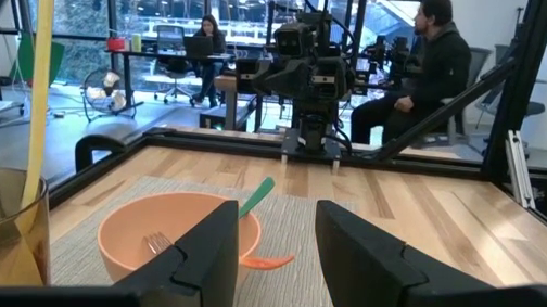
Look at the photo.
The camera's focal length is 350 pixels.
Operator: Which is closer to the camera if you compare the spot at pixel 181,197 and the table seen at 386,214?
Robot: the spot at pixel 181,197
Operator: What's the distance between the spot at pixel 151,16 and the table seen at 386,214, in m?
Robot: about 4.839 metres
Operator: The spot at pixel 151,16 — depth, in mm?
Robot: about 4605 millimetres
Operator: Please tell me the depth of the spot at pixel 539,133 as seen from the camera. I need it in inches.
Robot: about 151.2 inches
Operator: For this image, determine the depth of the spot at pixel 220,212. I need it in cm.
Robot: about 9.4 centimetres
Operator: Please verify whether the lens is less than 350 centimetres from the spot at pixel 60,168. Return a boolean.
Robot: true
